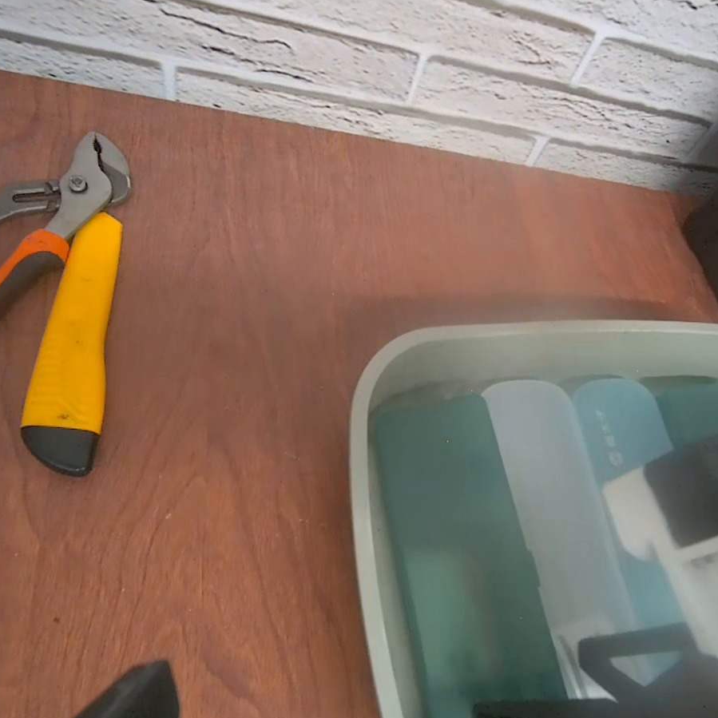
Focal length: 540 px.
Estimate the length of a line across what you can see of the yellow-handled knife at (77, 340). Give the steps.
Real size ≈ 15.3 cm
Edge pixels: (52, 468), (103, 213)
Size in pixels = √((103 − 52)² + (468 − 213)²) = 260 px
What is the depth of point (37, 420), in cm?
26.9
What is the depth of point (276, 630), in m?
0.28
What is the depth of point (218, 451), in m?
0.31
